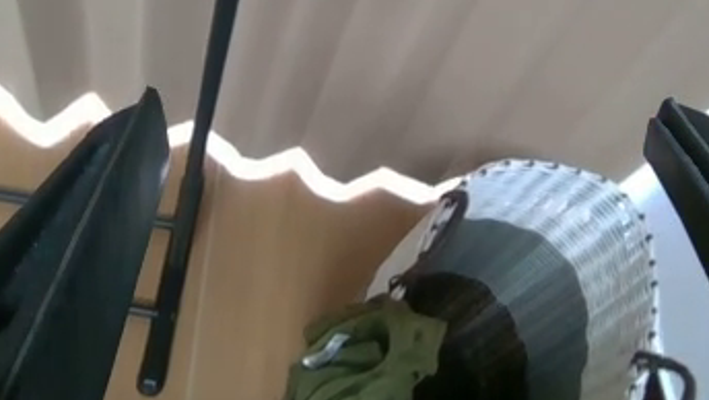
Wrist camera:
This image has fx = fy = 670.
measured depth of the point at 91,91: 43 inches
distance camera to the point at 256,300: 46 inches
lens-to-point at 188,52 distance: 41 inches
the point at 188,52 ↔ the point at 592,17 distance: 24 inches
